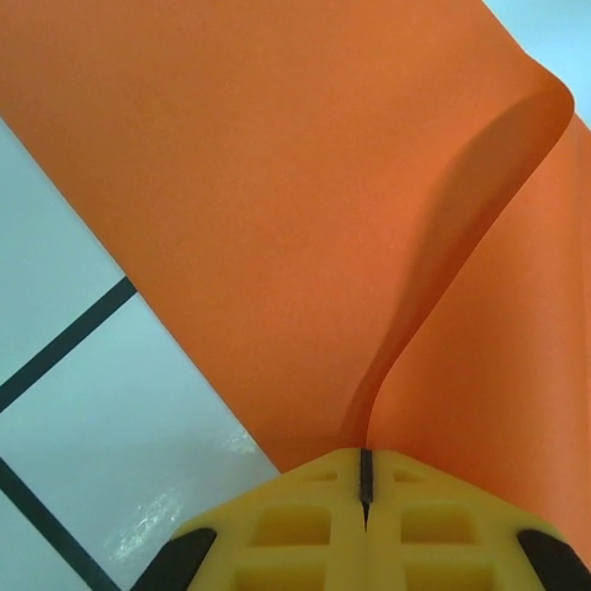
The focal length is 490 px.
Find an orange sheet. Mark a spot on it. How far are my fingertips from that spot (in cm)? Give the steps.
Where the fingertips would meet: pixel (367, 475), depth ≈ 9.4 cm
Orange sheet: pixel (366, 209), depth ≈ 10.1 cm
Forward = object depth - fingertip depth = 10.1 - 9.4 = 0.7 cm
Right of the fingertips ≈ 0.0 cm
Down from the fingertips ≈ -5.3 cm
Distance = √(forward² + right² + down²) = √(0.7² + 0.0² + (-5.3)²) = 5.3 cm
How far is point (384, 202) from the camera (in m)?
0.101
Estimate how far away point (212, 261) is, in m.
0.099
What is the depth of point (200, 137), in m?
0.100
